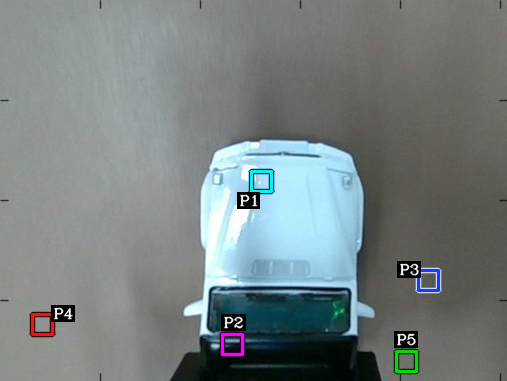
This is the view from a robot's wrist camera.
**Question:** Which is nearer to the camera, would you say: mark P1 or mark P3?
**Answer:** Mark P1.

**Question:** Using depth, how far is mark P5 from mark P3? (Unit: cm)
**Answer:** 3.3 centimetres.

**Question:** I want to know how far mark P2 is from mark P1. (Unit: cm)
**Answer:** 4.7 centimetres.

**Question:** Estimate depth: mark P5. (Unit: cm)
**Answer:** 18.3 centimetres.

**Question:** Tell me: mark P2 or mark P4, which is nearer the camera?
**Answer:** Mark P2.

